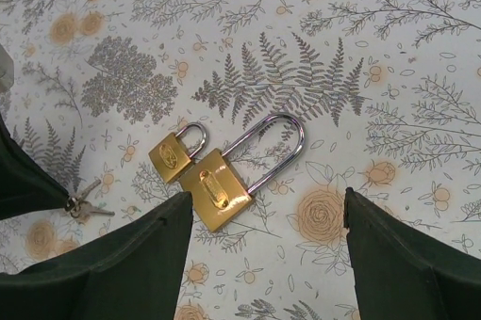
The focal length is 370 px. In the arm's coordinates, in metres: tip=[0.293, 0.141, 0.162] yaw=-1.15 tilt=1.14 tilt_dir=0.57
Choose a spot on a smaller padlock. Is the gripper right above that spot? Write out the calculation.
Smaller padlock: pixel (171, 159)
Going straight down, the gripper lands at: (331, 220)
Error right in the image: about -0.138 m
Error up in the image: about 0.056 m
Image right, in the arm's axes = (cos(yaw), sin(yaw)) = (cos(-1.15), sin(-1.15)) = (0.408, -0.913)
Image up, in the arm's axes = (-sin(yaw), cos(yaw)) = (0.913, 0.408)
Move = error right * image right + error up * image up = -0.138 * (0.408, -0.913) + 0.056 * (0.913, 0.408) = (-0.005, 0.149) m
Target = tip + move = (0.293, 0.141) + (-0.005, 0.149) = (0.288, 0.290) m
Length of the move = sqrt((-0.005)^2 + 0.149^2) = 0.149 m
Lined up (within 0.02 m)? 0.149 >= 0.02, so no
